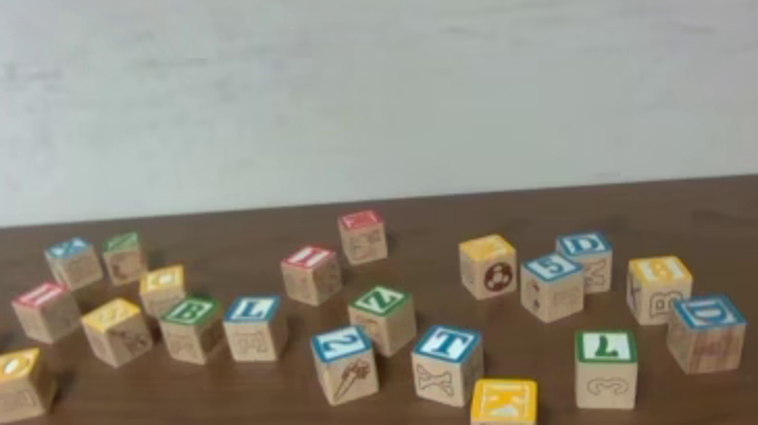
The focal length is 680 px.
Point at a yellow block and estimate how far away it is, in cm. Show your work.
Location: (502, 396)
Edge pixels: (474, 399), (536, 402)
Apparent size = √((536 − 474)² + (402 − 399)²) = 62 px
True size ≈ 2.9 cm
Distance = focal length × true size / apparent size = 680 × 2.9 / 62 = 31.8 cm
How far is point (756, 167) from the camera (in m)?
0.577
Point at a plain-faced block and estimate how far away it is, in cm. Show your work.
Location: (706, 328)
Edge pixels: (706, 296), (706, 371)
Apparent size = 371 − 296 = 75 px
True size ≈ 4.1 cm
Distance = focal length × true size / apparent size = 680 × 4.1 / 75 = 37.2 cm
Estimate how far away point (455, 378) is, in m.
0.358
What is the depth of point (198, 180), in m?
0.636
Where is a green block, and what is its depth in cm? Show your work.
Location: (600, 344)
Edge pixels: (577, 345), (636, 345)
Apparent size = 636 − 577 = 59 px
True size ≈ 2.9 cm
Distance = focal length × true size / apparent size = 680 × 2.9 / 59 = 33.4 cm
